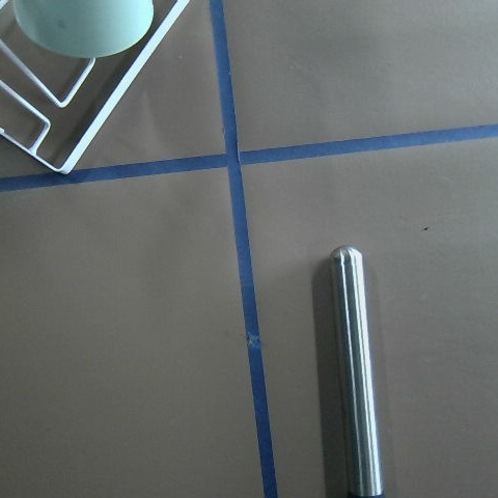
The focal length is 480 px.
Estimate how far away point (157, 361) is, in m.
0.351
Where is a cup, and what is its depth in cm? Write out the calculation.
Location: (75, 28)
Endpoints: (22, 29), (147, 29)
Size in the image = 147 - 22 = 125 px
Actual size ≈ 6.6 cm
Depth = focal length × actual size / size in the image = 480 × 6.6 / 125 = 25.3 cm
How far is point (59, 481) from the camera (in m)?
0.348
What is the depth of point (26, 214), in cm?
35.0
